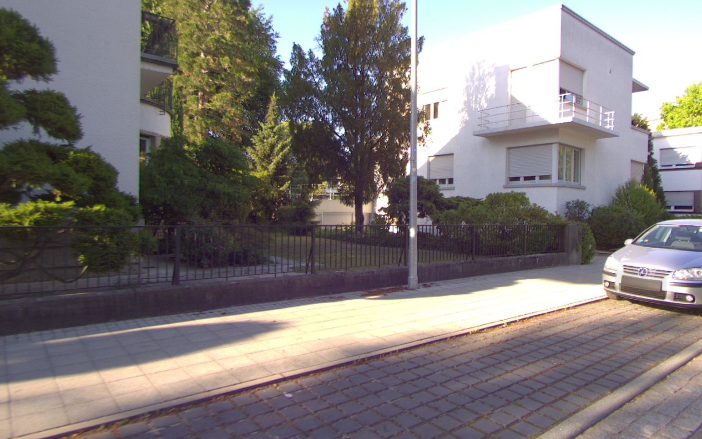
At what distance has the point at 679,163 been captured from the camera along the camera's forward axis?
1261 inches

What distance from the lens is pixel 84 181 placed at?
5675 mm

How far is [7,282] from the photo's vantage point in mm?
7161

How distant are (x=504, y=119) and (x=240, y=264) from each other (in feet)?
47.3

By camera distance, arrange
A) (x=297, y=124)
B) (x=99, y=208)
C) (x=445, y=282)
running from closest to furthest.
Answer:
(x=99, y=208), (x=445, y=282), (x=297, y=124)

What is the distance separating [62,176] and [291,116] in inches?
420

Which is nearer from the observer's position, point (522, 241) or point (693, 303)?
point (693, 303)

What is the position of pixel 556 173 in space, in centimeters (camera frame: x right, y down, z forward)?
(836, -178, 1804)

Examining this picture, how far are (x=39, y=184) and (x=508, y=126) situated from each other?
55.8 feet

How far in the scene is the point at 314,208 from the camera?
2070 cm

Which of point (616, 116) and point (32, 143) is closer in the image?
point (32, 143)

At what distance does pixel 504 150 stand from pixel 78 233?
17857 mm

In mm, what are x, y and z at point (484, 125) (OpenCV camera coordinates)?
(6150, -4181, 20530)

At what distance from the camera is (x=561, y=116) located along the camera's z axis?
55.0 ft

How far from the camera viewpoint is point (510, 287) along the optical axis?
331 inches

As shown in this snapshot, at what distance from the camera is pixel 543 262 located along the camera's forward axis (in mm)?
11452

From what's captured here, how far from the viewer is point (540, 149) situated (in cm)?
1860

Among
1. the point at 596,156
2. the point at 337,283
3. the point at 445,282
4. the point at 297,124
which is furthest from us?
the point at 596,156

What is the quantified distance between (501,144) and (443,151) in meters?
3.35

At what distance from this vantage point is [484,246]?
12.6 meters

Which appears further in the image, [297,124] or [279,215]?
[279,215]

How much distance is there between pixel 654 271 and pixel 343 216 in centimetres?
1531

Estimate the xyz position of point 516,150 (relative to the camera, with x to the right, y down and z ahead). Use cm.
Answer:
(724, -293, 1948)
